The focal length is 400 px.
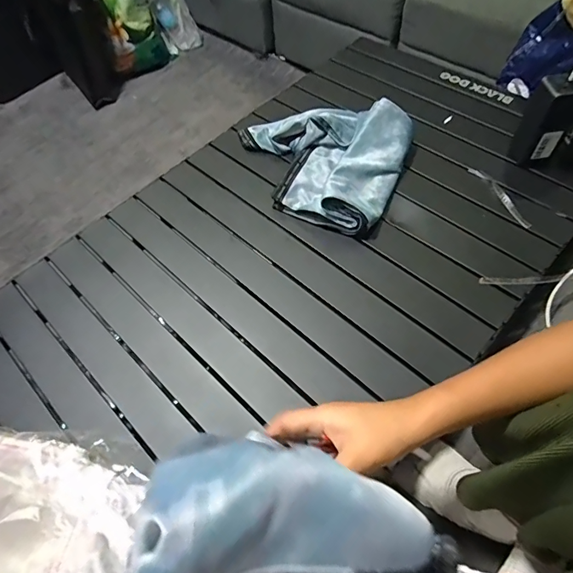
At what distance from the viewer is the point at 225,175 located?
71.9 cm

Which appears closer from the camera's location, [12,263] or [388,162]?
[388,162]

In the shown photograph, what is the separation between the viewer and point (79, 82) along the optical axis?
1.654 metres

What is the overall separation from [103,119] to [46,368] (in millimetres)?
1363

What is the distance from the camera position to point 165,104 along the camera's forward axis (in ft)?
5.664

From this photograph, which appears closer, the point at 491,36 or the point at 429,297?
the point at 429,297

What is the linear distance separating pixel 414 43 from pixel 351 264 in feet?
3.106

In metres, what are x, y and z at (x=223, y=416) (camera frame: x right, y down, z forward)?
(-0.077, 0.159, 0.492)

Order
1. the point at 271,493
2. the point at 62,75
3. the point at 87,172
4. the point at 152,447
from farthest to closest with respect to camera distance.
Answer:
the point at 62,75
the point at 87,172
the point at 152,447
the point at 271,493

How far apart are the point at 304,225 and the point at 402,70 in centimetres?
46.9

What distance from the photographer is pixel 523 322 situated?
0.596 metres

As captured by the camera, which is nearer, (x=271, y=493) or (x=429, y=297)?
(x=271, y=493)

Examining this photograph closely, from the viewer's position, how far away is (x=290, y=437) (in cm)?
33.0

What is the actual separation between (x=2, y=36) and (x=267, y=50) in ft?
3.339

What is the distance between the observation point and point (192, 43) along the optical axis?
5.759ft

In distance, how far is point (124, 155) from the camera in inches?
54.52

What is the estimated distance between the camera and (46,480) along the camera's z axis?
17.75 inches

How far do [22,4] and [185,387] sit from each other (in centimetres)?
170.8

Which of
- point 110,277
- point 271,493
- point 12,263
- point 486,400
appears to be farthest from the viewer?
point 12,263

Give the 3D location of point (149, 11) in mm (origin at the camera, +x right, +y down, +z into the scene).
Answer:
(-546, -1098, 1611)

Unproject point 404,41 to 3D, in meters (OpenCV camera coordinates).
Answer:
(0.355, -0.737, 1.211)

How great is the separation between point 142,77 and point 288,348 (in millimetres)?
1592

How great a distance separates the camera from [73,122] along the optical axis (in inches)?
64.31
